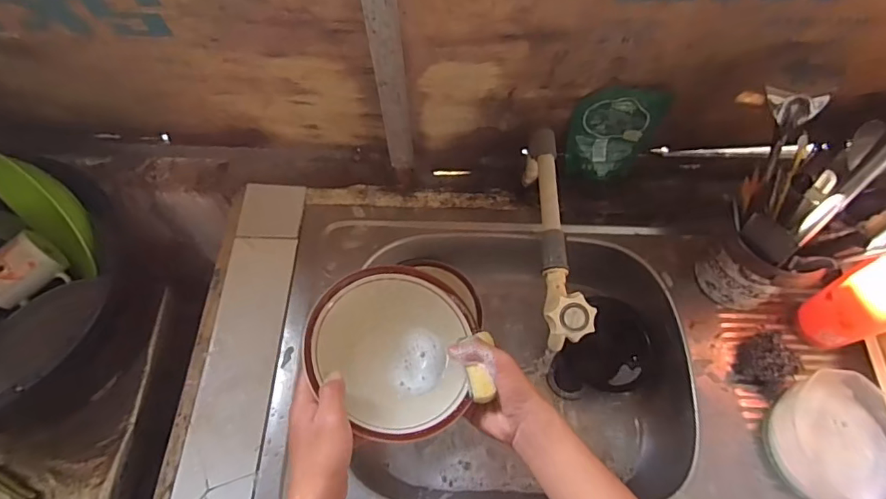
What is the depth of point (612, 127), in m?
0.68
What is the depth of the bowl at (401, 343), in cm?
51.4
